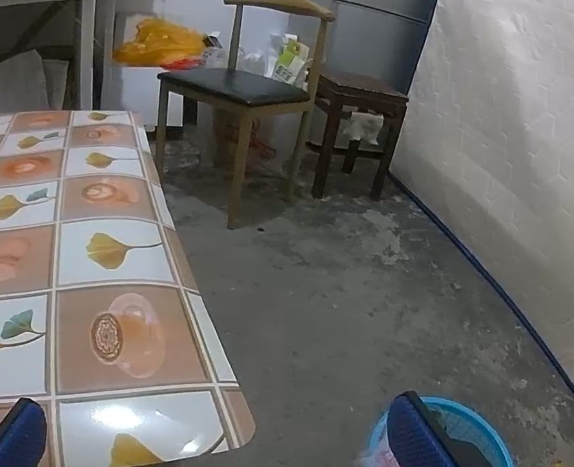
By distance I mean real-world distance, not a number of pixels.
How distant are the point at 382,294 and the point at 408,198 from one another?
0.768 metres

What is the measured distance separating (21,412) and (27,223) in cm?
31.3

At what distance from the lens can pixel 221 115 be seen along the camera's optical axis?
1571 millimetres

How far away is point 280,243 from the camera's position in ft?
4.269

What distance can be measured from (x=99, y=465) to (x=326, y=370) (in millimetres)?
764

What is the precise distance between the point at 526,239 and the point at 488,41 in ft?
2.485

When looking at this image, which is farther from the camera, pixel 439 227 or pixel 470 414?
pixel 439 227

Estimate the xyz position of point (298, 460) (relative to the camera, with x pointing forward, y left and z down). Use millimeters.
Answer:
(694, -32, 408)

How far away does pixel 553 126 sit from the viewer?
1.134 m

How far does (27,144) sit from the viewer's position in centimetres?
49.8

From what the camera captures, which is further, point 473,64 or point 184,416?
point 473,64

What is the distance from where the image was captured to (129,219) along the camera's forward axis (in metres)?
0.377

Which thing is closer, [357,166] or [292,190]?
[292,190]

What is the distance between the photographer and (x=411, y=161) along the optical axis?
1.822 m

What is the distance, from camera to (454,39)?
1566 mm

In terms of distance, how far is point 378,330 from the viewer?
3.451 ft

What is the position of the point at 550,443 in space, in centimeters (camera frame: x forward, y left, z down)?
(81.7, -69.0, 48.2)

